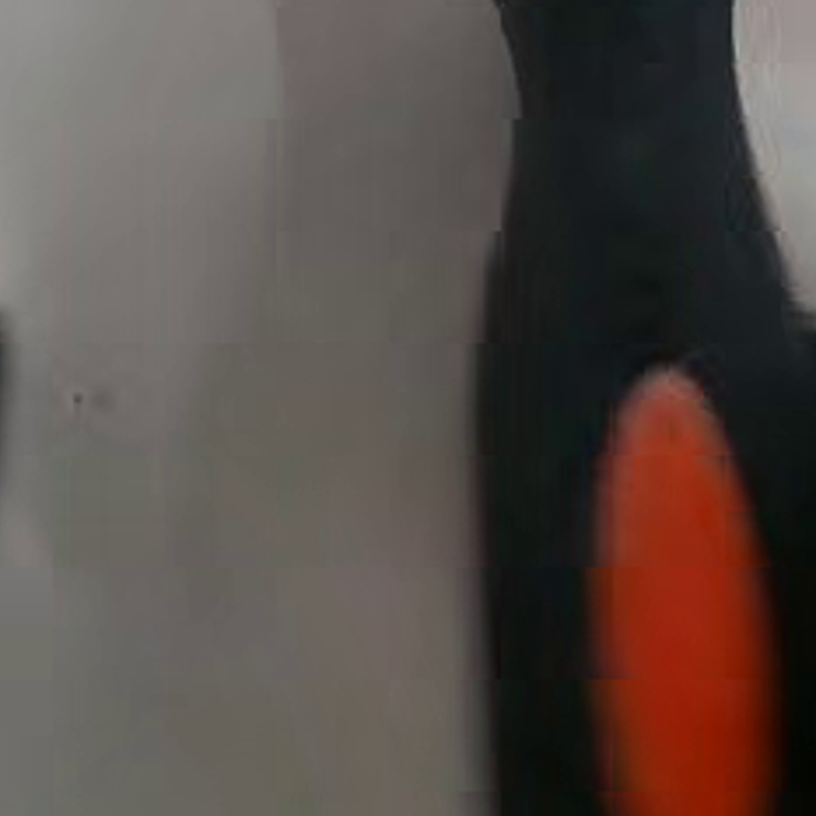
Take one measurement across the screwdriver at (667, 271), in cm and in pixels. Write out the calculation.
Actual span ≈ 1.9 cm
Opposite edges: (487, 281), (784, 266)
Span in pixels = √((784 - 487)² + (281 - 266)²) = 297 px
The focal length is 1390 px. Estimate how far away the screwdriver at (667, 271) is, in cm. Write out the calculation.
Depth = focal length × actual span / span in pixels = 1390 × 1.9 / 297 = 8.9 cm
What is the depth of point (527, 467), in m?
0.087
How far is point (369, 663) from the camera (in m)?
0.097
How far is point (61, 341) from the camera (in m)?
0.105
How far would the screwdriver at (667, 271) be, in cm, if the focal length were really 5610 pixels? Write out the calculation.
Depth = focal length × actual span / span in pixels = 5610 × 1.9 / 297 = 35.9 cm
